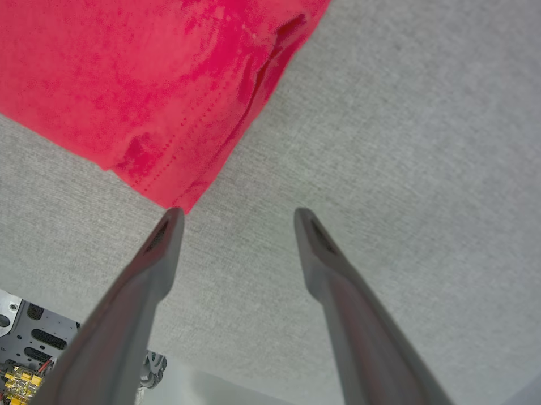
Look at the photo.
Point (x=57, y=80) appears at a camera distance of 10 cm.
From the camera's viewpoint, the closer of point (x=238, y=57) and point (x=525, y=75) is point (x=238, y=57).
In this image, the depth of point (x=515, y=60) is roughly 13 cm.
From where the picture was taken, point (x=445, y=26) is about 12 cm away.
